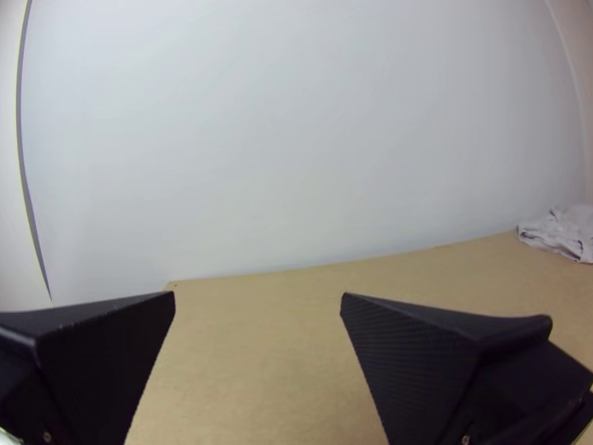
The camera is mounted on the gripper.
How far does the camera sit from point <237, 294>? ~48.1 centimetres
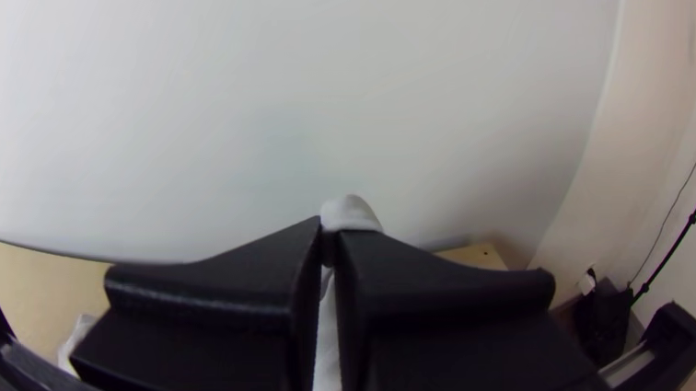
How far does the camera sit from point <473, 60>? ~34.7 centimetres
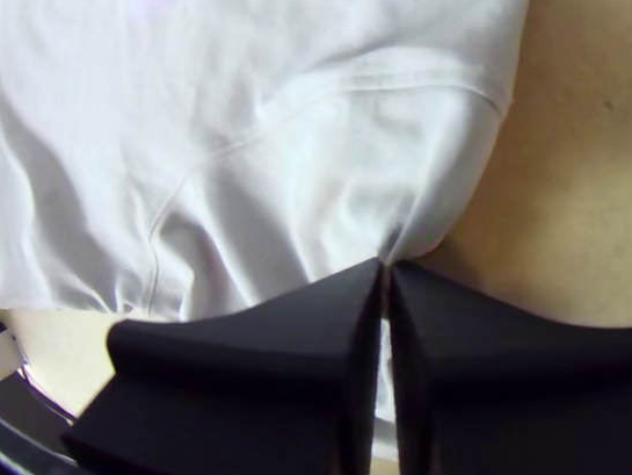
How far does the camera sit from point <144, 168>? ~17.9 centimetres
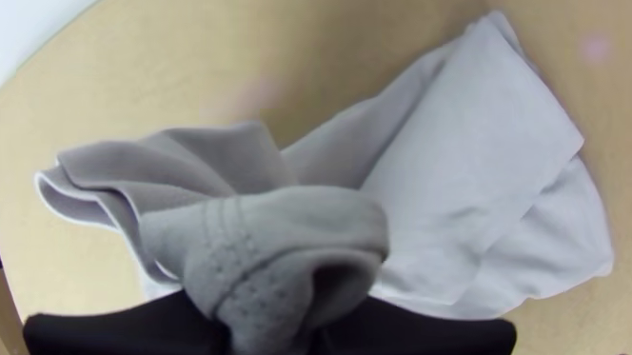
How far does the camera sit from point <13, 151>? ~26.1 centimetres
